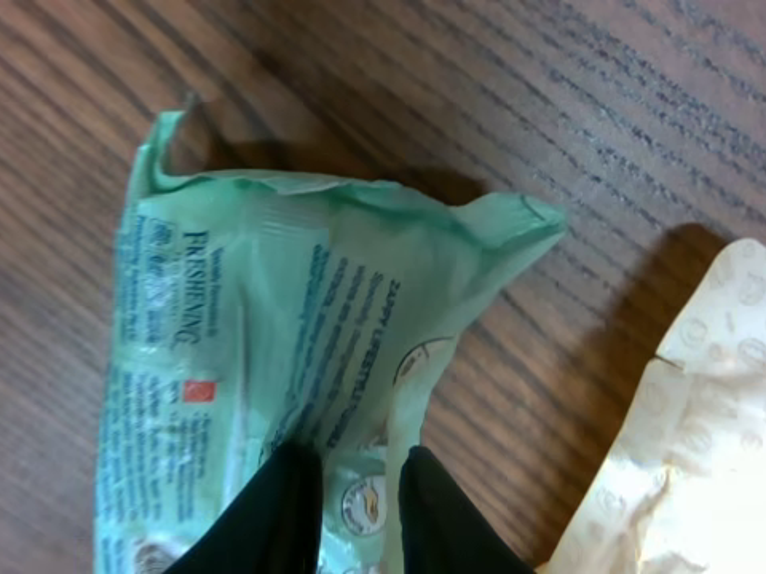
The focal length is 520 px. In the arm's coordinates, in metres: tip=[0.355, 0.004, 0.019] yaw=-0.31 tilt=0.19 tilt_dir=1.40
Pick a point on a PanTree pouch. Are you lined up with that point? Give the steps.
PanTree pouch: pixel (725, 493)
Where the gripper would land: (350, 471)
Error right in the image ≈ 0.069 m
Error up in the image ≈ -0.002 m
Image right, in the arm's axes = (cos(yaw), sin(yaw)) = (cos(-0.31), sin(-0.31)) = (0.952, -0.305)
Image up, in the arm's axes = (-sin(yaw), cos(yaw)) = (0.305, 0.952)
Move = error right × image right + error up × image up = 0.069 × (0.952, -0.305) + (-0.002) × (0.305, 0.952) = (0.065, -0.023) m
Goal = tip + move = (0.355, 0.004) + (0.065, -0.023) = (0.420, -0.019) m
Length of the move = √(0.065² + (-0.023)²) = 0.069 m
Lined up (within 0.02 m)? 0.069 ≥ 0.02, so no
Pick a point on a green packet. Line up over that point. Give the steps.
Green packet: pixel (307, 281)
Where the gripper would land: (350, 471)
Error right in the image ≈ -0.007 m
Error up in the image ≈ 0.038 m
Image right, in the arm's axes = (cos(yaw), sin(yaw)) = (cos(-0.31), sin(-0.31)) = (0.952, -0.305)
Image up, in the arm's axes = (-sin(yaw), cos(yaw)) = (0.305, 0.952)
Move = error right × image right + error up × image up = -0.007 × (0.952, -0.305) + 0.038 × (0.305, 0.952) = (0.005, 0.038) m
Goal = tip + move = (0.355, 0.004) + (0.005, 0.038) = (0.360, 0.042) m
Length of the move = √(0.005² + 0.038²) = 0.038 m
Lined up already (within 0.02 m)? 0.038 ≥ 0.02, so no
